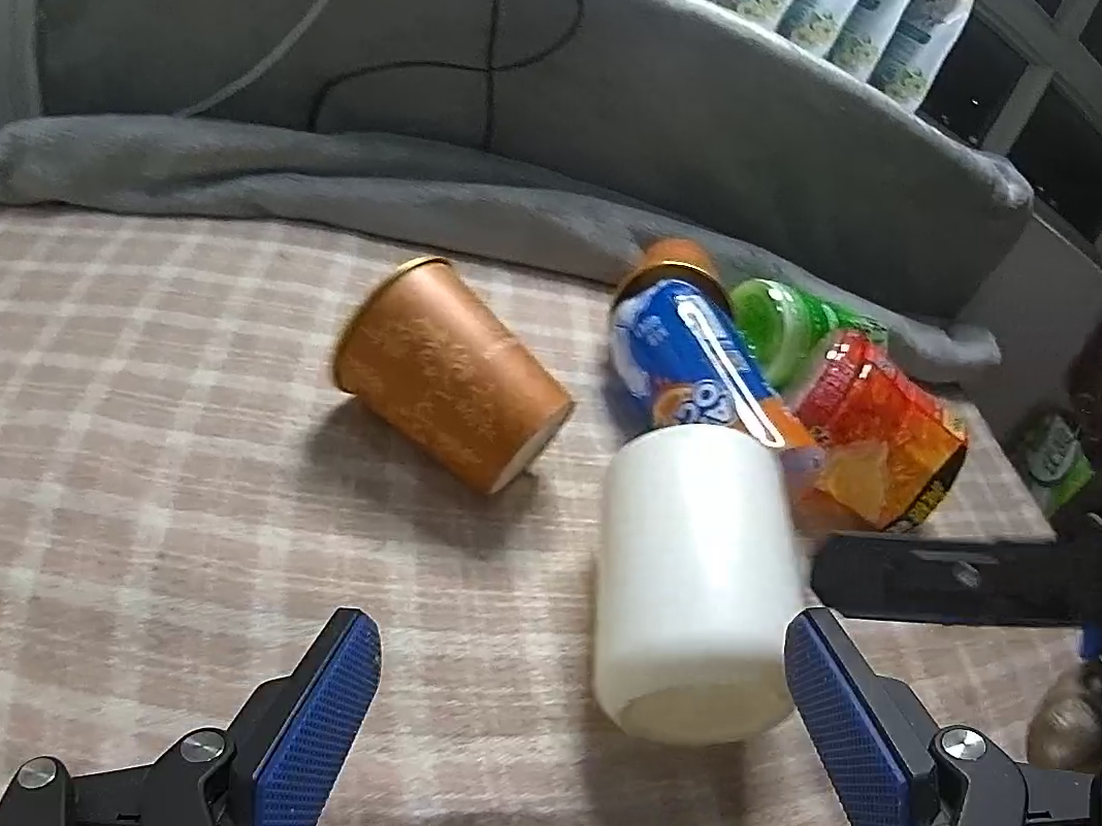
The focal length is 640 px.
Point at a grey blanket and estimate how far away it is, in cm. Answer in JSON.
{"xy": [415, 192], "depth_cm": 35.9}
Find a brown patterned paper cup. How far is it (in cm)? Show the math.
Position in the image: (426, 355)
Opposite edges: (398, 429), (503, 325)
Apparent size = sqrt((503 - 398)^2 + (429 - 325)^2) = 148 px
True size: about 5.8 cm
Distance = focal length * true size / apparent size = 640 * 5.8 / 148 = 25.1 cm
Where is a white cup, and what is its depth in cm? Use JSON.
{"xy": [695, 573], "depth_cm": 18.4}
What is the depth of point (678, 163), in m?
0.416
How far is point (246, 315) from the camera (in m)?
0.283
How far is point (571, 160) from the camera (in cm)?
40.5
